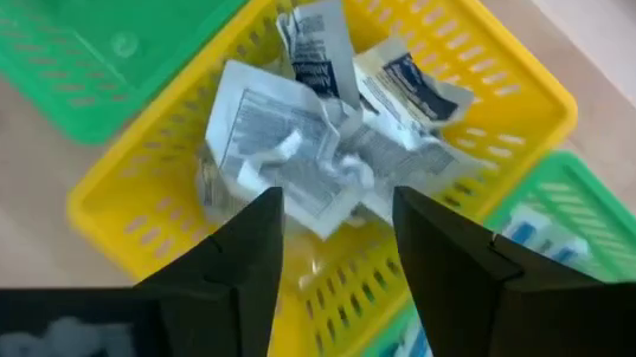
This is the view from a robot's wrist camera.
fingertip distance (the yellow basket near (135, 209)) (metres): 0.09
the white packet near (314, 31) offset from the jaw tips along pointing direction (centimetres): 6
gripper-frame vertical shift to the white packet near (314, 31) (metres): up by 0.04
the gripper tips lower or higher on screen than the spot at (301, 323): higher
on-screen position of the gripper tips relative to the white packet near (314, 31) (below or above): below
